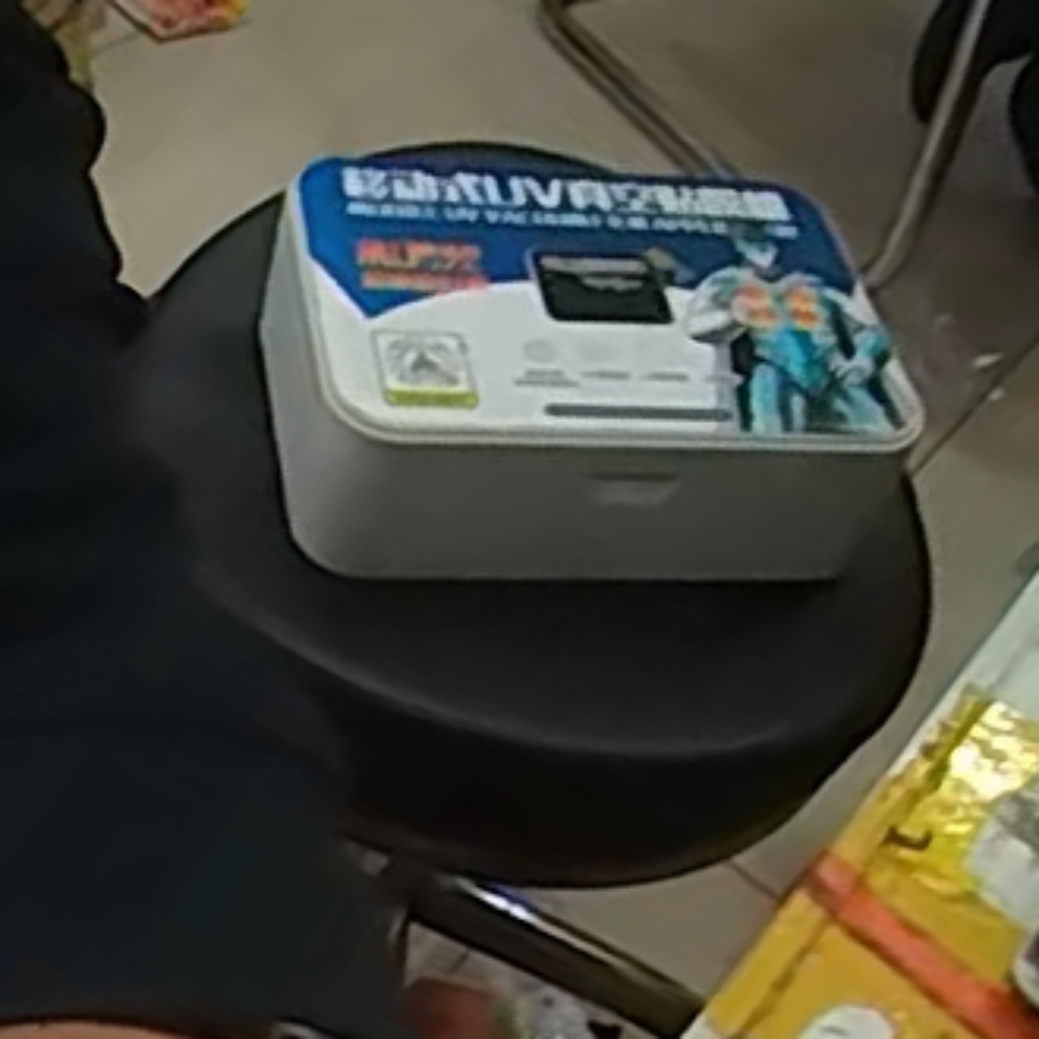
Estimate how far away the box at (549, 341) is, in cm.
68.5
